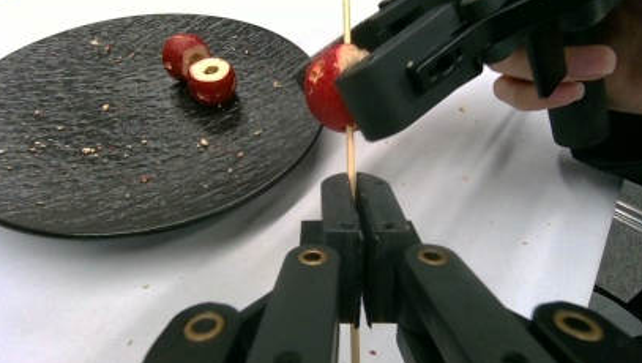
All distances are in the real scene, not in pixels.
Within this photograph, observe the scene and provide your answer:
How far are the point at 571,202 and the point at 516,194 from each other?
0.03 metres

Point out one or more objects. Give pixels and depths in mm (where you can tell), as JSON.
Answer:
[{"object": "skewer", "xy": [349, 150]}, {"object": "black plate", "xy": [60, 152], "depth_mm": 181}]

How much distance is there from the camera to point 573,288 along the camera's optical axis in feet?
0.54

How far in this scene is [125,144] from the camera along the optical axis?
19.2cm

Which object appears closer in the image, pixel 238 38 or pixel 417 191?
pixel 417 191

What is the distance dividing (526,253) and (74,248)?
223mm

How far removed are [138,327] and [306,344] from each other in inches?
4.78

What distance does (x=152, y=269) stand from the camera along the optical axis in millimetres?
156

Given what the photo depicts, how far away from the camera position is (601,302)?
1.009 feet

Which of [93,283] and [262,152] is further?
[262,152]

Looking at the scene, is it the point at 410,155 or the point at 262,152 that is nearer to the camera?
the point at 262,152

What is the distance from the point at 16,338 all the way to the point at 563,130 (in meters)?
0.26

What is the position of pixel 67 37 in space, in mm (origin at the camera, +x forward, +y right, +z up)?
(238, -179, 102)

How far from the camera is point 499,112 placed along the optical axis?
25.7 centimetres

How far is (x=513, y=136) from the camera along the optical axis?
24.0 centimetres

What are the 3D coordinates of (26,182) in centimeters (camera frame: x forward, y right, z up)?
(16.0, -14.0, 0.0)

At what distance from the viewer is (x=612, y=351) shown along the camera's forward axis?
2.02 inches

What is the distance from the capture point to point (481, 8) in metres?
0.10
